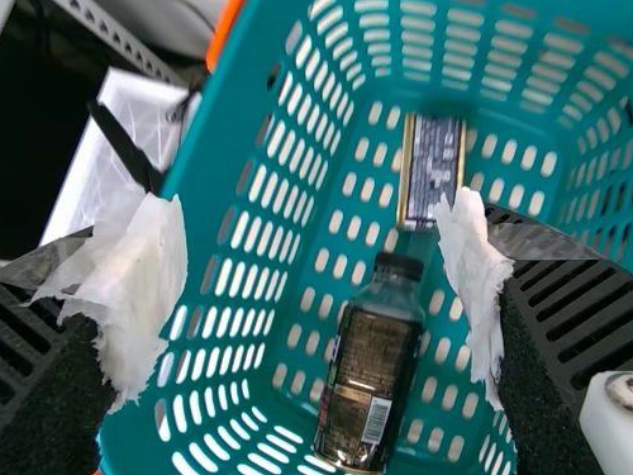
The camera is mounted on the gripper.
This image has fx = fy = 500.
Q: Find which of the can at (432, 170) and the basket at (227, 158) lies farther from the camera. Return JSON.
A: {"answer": "can"}
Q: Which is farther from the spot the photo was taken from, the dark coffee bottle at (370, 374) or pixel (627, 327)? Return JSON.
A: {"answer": "dark coffee bottle at (370, 374)"}
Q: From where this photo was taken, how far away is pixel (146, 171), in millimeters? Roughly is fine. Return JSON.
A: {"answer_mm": 576}
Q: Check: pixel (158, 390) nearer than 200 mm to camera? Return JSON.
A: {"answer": false}
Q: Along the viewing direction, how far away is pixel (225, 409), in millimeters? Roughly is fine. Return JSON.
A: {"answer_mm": 381}
